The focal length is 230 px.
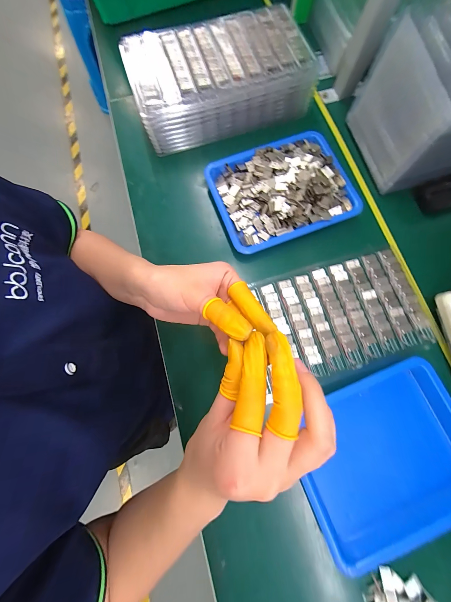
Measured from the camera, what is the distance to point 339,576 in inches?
11.61

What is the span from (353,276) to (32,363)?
1.284 feet

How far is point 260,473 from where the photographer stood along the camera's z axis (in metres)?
0.14

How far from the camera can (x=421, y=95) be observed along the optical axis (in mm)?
301

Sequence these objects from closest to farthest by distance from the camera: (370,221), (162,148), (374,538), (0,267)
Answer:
(0,267) → (374,538) → (370,221) → (162,148)

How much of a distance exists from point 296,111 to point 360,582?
68.2cm

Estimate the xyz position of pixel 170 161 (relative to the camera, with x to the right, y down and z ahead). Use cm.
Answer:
(-10.3, -26.5, 41.7)

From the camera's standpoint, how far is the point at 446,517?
0.904 ft

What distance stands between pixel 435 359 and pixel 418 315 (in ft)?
0.21

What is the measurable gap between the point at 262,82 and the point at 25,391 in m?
0.49

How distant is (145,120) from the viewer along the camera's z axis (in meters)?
0.34

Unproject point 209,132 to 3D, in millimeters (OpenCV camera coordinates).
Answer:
(-27, -309, 399)

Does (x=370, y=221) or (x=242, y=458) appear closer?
(x=242, y=458)

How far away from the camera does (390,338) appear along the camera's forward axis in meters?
0.33

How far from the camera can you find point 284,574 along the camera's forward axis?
0.989 ft

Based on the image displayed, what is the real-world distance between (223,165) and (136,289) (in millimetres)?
280

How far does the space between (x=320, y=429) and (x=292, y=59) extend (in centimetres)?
49.9

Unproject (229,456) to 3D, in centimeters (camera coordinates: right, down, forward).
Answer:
(0.3, 8.7, 13.8)

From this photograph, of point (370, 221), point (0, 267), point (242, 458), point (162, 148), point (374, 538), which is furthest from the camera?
point (162, 148)

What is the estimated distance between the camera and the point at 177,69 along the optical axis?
1.169 ft

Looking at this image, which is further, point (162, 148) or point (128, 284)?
point (162, 148)

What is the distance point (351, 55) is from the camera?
1.216ft

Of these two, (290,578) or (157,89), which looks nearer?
(290,578)
